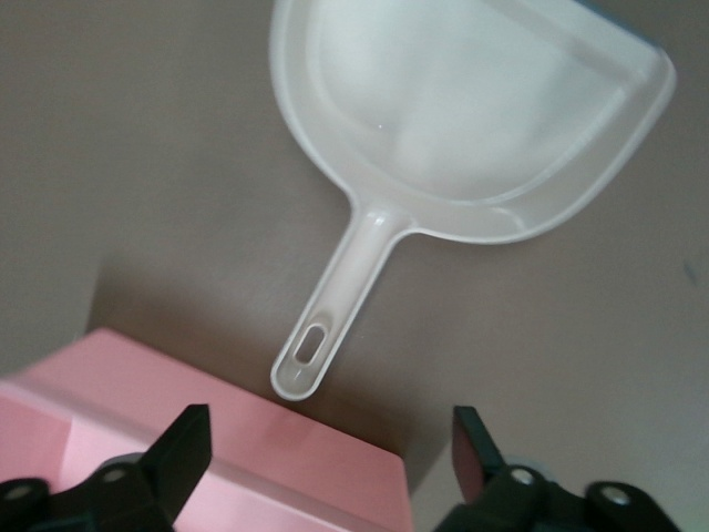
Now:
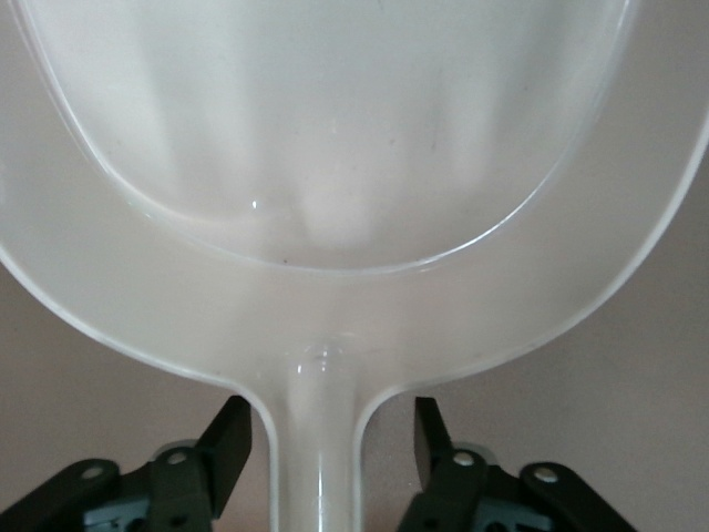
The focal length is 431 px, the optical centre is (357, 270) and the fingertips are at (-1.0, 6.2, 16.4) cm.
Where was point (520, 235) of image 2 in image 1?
[498, 205]
